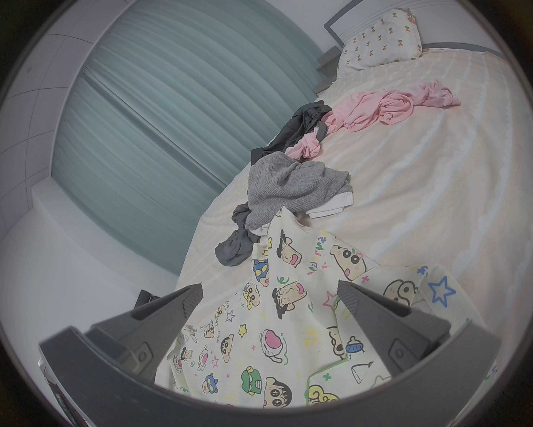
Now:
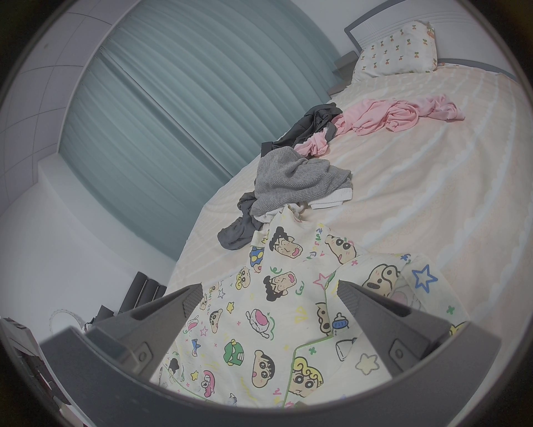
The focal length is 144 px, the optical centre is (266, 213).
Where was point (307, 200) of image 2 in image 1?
[304, 209]
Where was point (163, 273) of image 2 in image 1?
[167, 289]
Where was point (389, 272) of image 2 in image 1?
[406, 289]
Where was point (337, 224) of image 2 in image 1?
[341, 234]
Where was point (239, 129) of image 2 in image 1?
[229, 137]
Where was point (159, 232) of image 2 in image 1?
[158, 248]
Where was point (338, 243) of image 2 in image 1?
[345, 254]
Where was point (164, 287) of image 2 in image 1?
hidden
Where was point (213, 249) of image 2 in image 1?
[212, 265]
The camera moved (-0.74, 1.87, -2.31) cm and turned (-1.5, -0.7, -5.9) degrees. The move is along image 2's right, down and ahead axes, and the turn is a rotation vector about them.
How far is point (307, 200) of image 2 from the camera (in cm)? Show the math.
Match in image 1: (304, 209)
Lens distortion: small
Corrected for the turn = (304, 209) rotated by (1.5, 0.7, 5.9) degrees = (306, 209)
Parallax in y = 209 - 200 = 9 px, too small to triangulate
Depth ≈ 26.9 cm
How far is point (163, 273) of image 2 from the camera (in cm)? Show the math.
Match in image 1: (167, 289)
Lens distortion: too large to triangulate
Depth ≈ 177.1 cm
